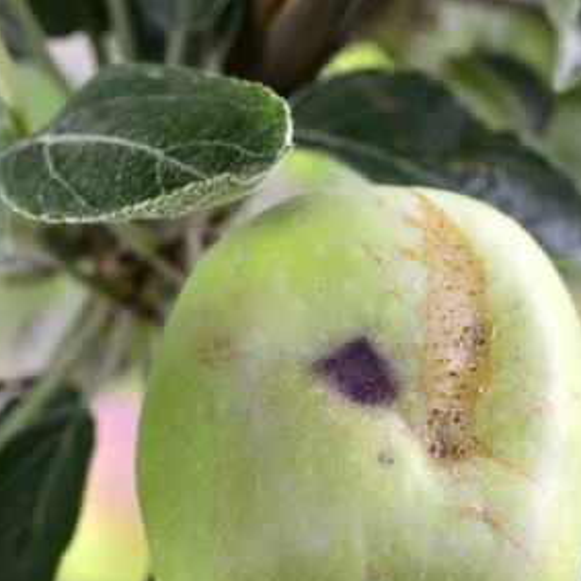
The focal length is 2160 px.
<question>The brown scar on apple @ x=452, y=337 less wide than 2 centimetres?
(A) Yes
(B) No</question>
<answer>(A) Yes</answer>
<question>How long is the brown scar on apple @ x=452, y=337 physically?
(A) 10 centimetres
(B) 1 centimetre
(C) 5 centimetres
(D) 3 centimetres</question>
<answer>(D) 3 centimetres</answer>
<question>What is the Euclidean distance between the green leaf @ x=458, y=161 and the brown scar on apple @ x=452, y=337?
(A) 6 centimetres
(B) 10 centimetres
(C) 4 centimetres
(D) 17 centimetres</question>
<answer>(A) 6 centimetres</answer>
